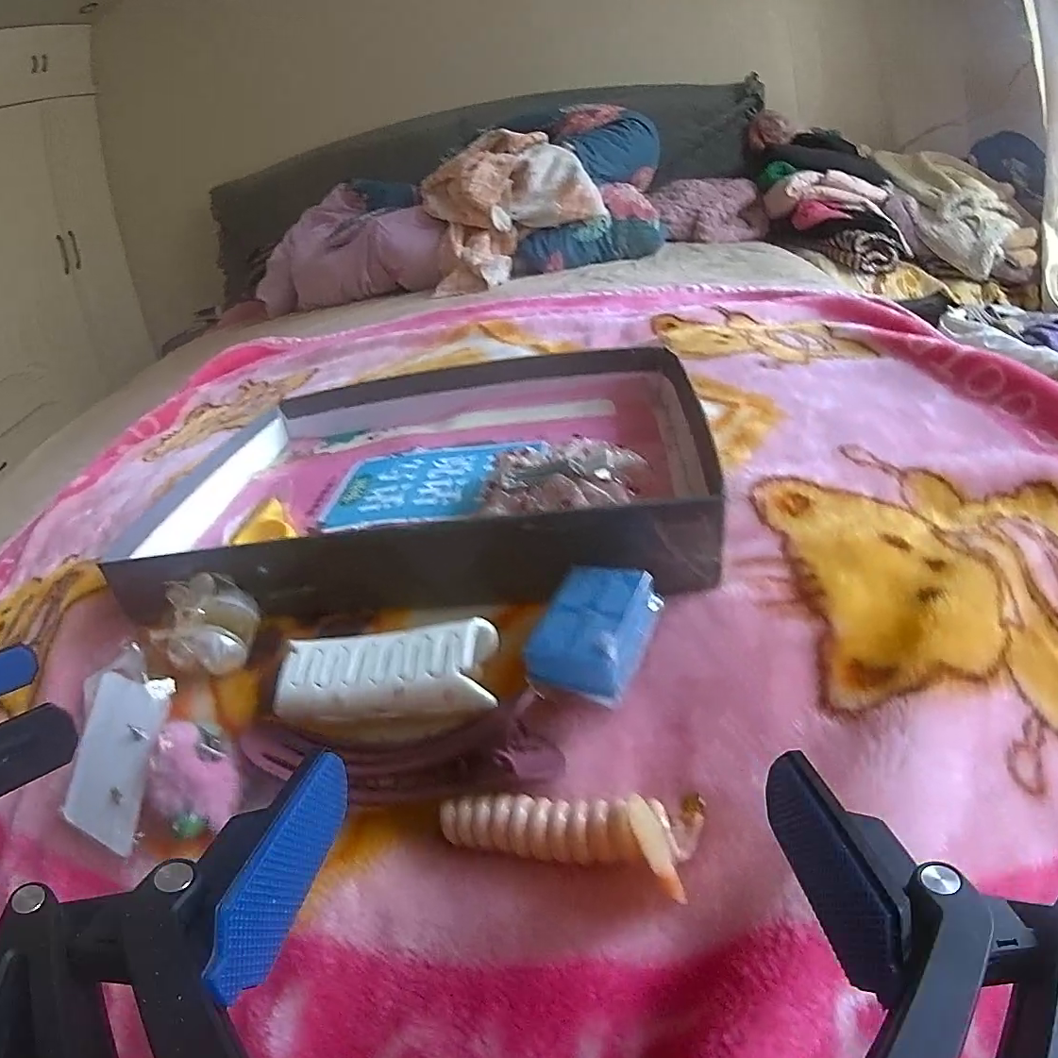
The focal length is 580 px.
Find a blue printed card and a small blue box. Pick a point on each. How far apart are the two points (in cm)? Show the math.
Blue printed card: at (411, 486), depth ~ 31.2 cm
Small blue box: at (590, 640), depth ~ 17.7 cm
Offset across the image ~ 11.8 cm
Depth offset = 31.2 - 17.7 = 13.5 cm
Total distance = sqrt(offset across the image**2 + depth offset**2) = sqrt(11.8**2 + 13.5**2) = 17.9 cm
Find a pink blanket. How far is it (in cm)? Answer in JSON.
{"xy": [967, 601], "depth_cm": 17.7}
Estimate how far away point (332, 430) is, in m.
0.42
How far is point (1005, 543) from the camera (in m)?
0.21
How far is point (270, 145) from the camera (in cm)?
166.1
